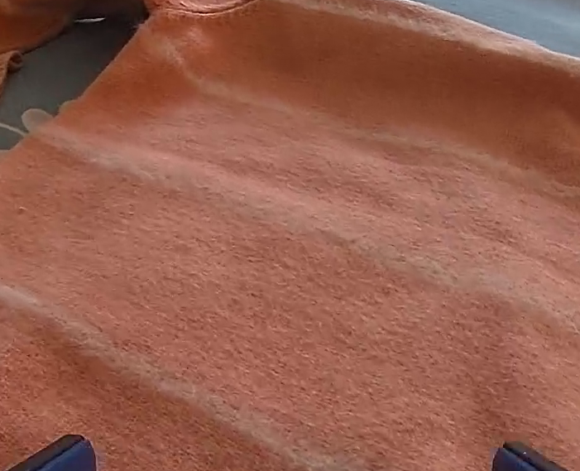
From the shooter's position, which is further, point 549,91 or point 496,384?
point 549,91

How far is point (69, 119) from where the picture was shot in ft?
1.006

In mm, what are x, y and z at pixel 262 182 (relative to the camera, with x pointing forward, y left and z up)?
(271, 12, 23)

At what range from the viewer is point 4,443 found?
0.165 m

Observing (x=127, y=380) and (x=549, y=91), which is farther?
(x=549, y=91)

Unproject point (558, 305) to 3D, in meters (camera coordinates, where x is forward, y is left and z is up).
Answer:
(0.209, -0.097, -0.024)

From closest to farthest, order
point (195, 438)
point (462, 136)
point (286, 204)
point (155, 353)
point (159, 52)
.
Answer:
point (195, 438), point (155, 353), point (286, 204), point (462, 136), point (159, 52)

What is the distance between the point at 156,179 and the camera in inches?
10.61

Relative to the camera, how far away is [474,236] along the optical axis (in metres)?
0.240

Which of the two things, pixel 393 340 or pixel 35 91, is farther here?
pixel 35 91

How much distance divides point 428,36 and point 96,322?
240 millimetres

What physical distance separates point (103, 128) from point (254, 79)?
9.2 cm

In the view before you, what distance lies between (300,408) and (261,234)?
0.081 m

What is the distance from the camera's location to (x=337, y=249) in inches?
9.25

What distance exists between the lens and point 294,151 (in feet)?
0.962

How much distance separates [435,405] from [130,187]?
0.160 metres

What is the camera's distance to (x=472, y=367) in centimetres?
18.9

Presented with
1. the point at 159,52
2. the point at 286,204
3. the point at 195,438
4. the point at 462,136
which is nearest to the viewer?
the point at 195,438

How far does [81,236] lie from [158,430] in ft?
0.333

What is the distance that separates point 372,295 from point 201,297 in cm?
6.0

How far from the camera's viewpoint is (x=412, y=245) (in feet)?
0.775

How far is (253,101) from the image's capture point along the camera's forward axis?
33.2 cm

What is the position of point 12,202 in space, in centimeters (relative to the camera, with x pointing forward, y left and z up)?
(26.1, 12.5, 1.7)
